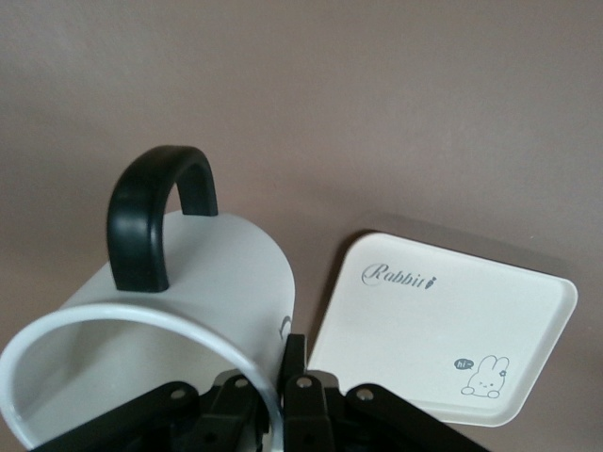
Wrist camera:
distance the tray at (443, 320) to the spot at (334, 31): 33.1 cm
the spot at (369, 217) z distance from camera: 37.7 cm
lens-to-tray at (443, 320) distance: 42.8 cm
the spot at (344, 342) camera range: 41.1 cm
